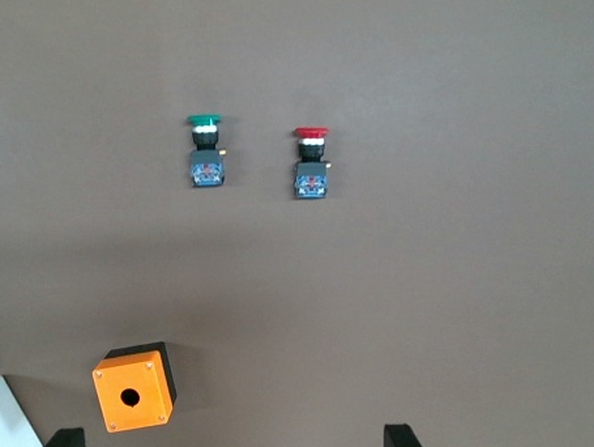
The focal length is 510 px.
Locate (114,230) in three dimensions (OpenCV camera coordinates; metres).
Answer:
(-0.219, 0.009, 0.593)

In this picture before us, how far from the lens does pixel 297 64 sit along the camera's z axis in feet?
1.897

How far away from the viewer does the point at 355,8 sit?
0.572 metres

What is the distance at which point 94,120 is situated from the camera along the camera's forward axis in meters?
0.575

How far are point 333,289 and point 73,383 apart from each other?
0.349 m

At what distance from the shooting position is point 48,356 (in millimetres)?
609

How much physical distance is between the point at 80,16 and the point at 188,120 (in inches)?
6.46

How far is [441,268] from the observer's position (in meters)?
0.618

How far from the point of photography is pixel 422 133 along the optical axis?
0.595 metres

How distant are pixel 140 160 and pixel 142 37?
136mm

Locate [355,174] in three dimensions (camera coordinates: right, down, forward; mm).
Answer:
(68, -57, 598)

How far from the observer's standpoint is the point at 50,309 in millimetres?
601

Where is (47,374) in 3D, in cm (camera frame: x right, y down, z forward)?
(-31.6, 19.1, 61.2)

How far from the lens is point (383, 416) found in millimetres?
641

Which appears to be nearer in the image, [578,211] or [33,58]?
[33,58]

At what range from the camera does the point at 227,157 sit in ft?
1.931

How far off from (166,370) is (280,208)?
0.240m

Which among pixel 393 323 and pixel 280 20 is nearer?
pixel 280 20

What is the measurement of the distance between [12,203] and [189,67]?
26.5 cm

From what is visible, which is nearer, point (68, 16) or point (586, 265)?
point (68, 16)

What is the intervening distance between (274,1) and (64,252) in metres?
0.379
